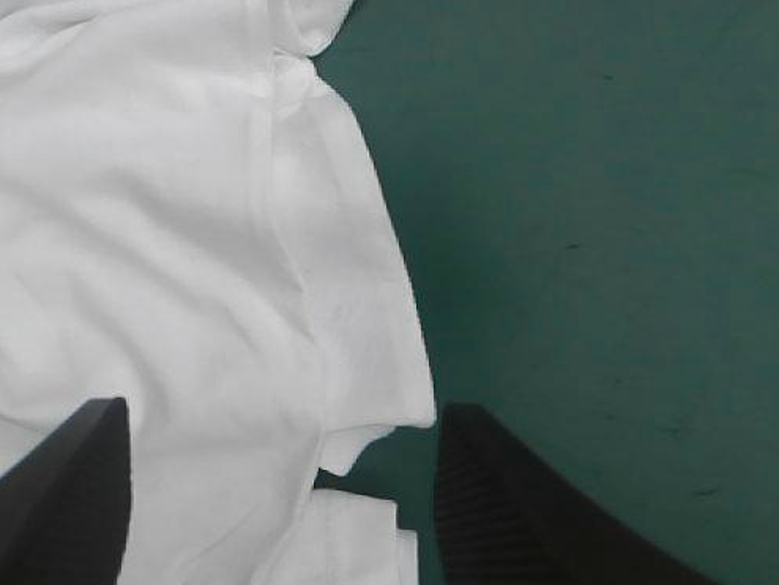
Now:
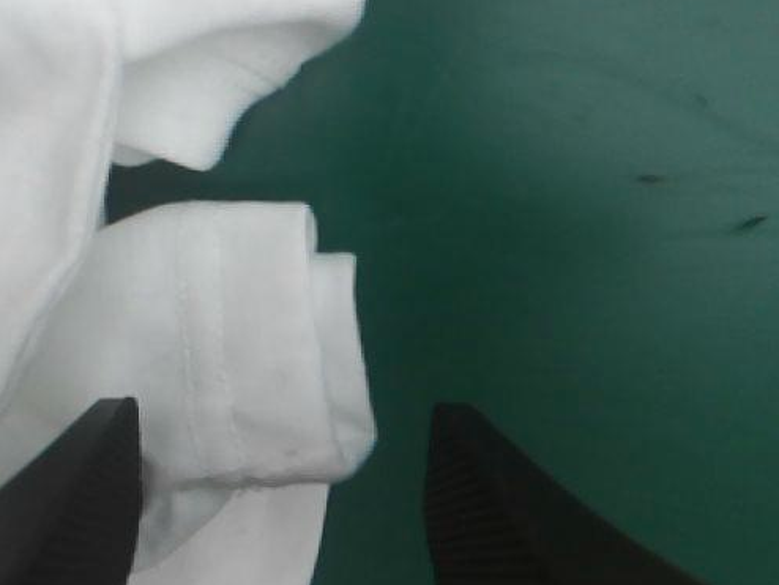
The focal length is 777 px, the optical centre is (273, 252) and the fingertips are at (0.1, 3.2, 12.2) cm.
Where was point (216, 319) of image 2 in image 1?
[347, 558]
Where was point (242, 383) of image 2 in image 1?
out of view
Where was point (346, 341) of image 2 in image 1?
[412, 582]
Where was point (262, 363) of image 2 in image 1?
[369, 584]
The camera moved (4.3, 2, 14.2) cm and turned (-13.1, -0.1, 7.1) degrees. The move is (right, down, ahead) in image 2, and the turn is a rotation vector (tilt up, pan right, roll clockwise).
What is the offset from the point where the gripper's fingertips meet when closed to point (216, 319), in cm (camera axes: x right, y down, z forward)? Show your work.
Match in image 1: (347, 558)
Lens distortion: small
Corrected for the turn = (347, 558) rotated by (13.1, 0.1, -7.1) degrees = (369, 356)
Disparity in x = 369 - 216 = 153 px
Pixels from centre = 369 - 273 = 96 px
Depth = (focal length * move right - pixels from centre * move ahead) / disparity = (777 * 4.3 - 96 * 14.2) / 153 = (3341.1 - 1363.2) / 153 = 1977.9 / 153 = 12.9 cm
Right of the camera = (x - centre x) * depth / focal length = (216 - 273) * 12.9 / 777 = -0.9 cm
Down from the camera = (y - centre y) * depth / focal length = (319 - 252) * 12.9 / 777 = 1.1 cm
From the fingertips = (right, down, depth) - fingertips = (-0.9, 1.1, 12.9) - (0.1, 3.2, 12.2) = (-1.0, -2.1, 0.7) cm
Would the fingertips close on that exact spot? maybe
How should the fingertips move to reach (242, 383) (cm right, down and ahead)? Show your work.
Match in image 1: out of view, so can't triangulate
Depth: about 13.2 cm
Right of the camera = (x - centre x) * depth / focal length = (242 - 273) * 13.2 / 777 = -0.5 cm
Down from the camera = (y - centre y) * depth / focal length = (383 - 252) * 13.2 / 777 = 2.2 cm
From the fingertips = (right, down, depth) - fingertips = (-0.5, 2.2, 13.2) - (0.1, 3.2, 12.2) = (-0.6, -1.0, 1.0) cm
Would the fingertips close on that exact spot? maybe
